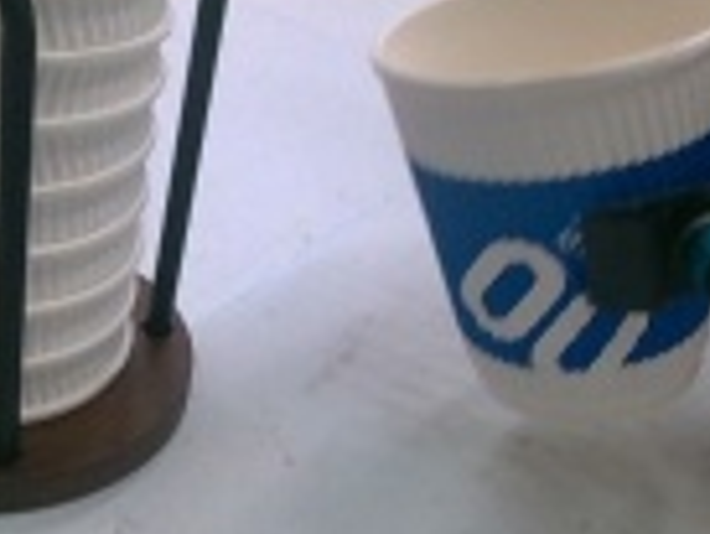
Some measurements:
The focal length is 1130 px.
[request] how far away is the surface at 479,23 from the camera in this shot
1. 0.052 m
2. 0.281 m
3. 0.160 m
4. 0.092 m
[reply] 2. 0.281 m
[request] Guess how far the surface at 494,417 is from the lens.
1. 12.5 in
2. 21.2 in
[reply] 1. 12.5 in
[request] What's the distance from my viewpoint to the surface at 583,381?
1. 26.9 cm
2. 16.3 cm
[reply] 1. 26.9 cm
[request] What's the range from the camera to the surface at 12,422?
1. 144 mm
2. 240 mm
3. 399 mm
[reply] 2. 240 mm
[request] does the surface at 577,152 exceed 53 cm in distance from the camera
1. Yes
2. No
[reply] 2. No
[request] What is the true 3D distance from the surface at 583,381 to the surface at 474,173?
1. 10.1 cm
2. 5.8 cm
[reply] 2. 5.8 cm
